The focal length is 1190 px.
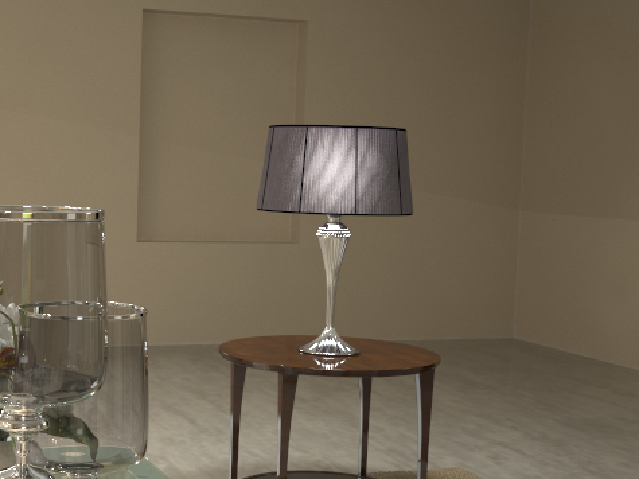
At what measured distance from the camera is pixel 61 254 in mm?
1665

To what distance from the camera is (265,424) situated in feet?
16.2

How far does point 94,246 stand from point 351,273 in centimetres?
575

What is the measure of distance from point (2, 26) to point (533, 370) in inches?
137

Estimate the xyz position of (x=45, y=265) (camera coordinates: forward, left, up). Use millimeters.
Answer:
(1652, 387, -37)

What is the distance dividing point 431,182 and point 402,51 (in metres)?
0.83

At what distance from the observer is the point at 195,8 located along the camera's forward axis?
689 cm

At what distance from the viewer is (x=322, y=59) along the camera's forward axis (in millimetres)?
7248

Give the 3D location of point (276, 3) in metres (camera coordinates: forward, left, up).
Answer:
(7.10, 0.26, 1.40)

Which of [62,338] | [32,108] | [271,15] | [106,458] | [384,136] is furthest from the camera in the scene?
[271,15]

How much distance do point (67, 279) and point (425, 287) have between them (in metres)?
6.08

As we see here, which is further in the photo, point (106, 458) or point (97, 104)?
point (97, 104)

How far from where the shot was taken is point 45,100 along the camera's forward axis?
6.56 metres

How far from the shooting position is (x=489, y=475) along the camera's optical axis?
4.30 metres

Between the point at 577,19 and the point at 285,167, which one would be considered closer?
the point at 285,167

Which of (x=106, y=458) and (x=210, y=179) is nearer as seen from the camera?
(x=106, y=458)

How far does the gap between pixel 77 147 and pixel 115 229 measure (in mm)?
519

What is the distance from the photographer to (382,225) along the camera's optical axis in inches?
295

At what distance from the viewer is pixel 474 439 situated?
4.87m

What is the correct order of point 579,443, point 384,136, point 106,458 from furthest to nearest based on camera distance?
1. point 579,443
2. point 384,136
3. point 106,458

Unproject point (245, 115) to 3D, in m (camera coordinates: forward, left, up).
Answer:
(7.22, 0.45, 0.75)

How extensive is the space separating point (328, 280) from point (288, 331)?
366cm

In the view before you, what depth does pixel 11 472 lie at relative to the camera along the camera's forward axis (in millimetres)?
1756
